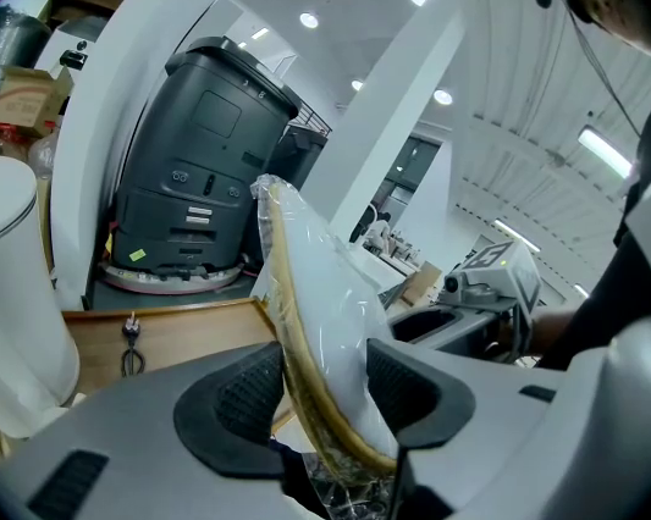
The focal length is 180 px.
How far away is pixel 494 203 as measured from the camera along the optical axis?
120.90 inches

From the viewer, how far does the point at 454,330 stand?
0.380ft

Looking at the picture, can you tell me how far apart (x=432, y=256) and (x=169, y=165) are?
5818mm

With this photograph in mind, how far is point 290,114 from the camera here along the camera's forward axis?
0.70 metres

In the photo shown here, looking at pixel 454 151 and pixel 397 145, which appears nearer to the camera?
pixel 397 145

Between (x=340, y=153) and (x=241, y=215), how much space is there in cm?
53.5

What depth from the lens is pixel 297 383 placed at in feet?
0.29

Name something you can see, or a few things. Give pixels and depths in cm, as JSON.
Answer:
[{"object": "slippers", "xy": [315, 303], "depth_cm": 10.1}, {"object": "black machine", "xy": [200, 181], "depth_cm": 58.1}]

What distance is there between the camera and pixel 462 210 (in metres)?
4.62

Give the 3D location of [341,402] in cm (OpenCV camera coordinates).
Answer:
(0.8, 7.7, 8.5)

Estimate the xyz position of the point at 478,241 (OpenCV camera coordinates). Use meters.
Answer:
(4.407, -0.529, 4.392)

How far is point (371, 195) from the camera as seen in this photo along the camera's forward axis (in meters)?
0.82

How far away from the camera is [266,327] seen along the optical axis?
0.43m

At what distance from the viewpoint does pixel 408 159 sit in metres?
5.63

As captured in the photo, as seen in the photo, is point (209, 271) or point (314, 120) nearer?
point (209, 271)

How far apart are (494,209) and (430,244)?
6.601ft

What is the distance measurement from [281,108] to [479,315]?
0.92 metres

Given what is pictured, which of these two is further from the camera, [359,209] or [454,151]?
[454,151]
